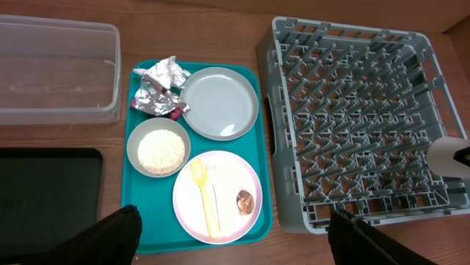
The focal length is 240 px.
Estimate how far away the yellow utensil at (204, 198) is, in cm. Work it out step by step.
Actual size: about 16.1 cm
Edges: (195, 159), (214, 237)
Apparent size = sqrt((214 - 195)^2 + (237 - 159)^2) = 80 px
Depth = focal length * actual size / apparent size = 240 * 16.1 / 80 = 48.3 cm
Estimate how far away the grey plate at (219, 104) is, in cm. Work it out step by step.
Actual size: about 18.6 cm
Edges: (214, 67), (225, 141)
Apparent size = sqrt((225 - 214)^2 + (141 - 67)^2) = 75 px
Depth = focal length * actual size / apparent size = 240 * 18.6 / 75 = 59.5 cm
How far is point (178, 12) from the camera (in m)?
0.638
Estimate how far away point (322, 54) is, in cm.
65.0
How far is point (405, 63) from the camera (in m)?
0.745
